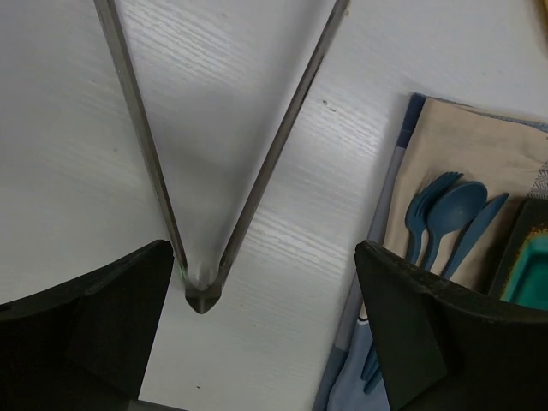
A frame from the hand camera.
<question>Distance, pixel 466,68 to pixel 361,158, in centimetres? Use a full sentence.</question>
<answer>A straight line from pixel 466,68 to pixel 361,158 would be 8.5 centimetres long.</answer>
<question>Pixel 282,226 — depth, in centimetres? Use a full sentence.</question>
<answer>Pixel 282,226 is at a depth of 21.6 centimetres.</answer>
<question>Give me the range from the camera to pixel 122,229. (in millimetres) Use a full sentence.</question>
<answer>The depth of pixel 122,229 is 196 millimetres.</answer>
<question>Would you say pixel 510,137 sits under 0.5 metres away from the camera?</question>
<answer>Yep.</answer>
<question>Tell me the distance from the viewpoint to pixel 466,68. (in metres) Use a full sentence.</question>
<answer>Relative to the camera, pixel 466,68 sits at a depth of 0.206 metres.</answer>
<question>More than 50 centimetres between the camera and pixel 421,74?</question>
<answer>Nope.</answer>
